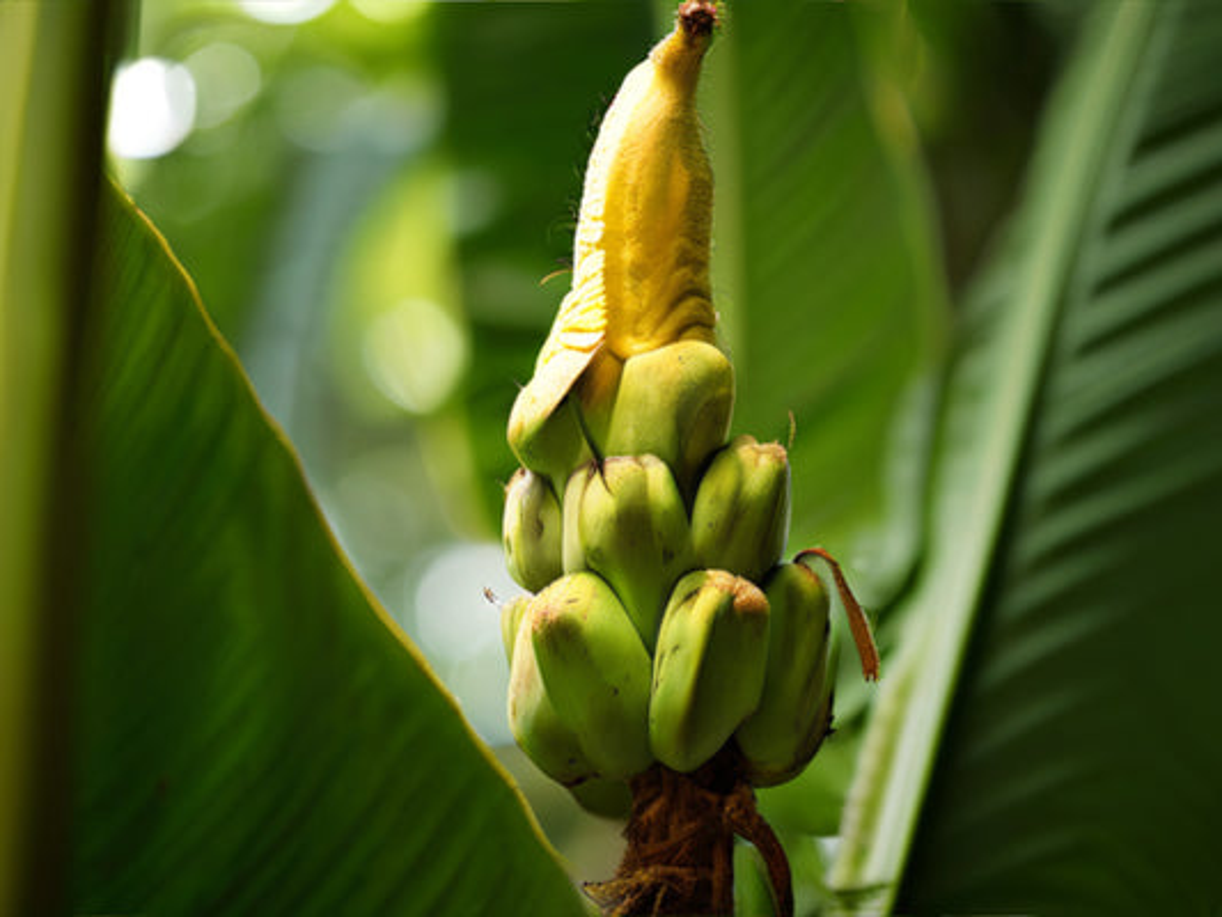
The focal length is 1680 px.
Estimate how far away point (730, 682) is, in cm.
55.1
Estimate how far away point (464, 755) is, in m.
0.595
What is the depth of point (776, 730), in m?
0.571
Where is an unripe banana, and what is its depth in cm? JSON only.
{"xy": [792, 679], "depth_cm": 57.2}
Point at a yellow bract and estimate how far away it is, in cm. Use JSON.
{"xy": [638, 230], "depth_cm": 57.8}
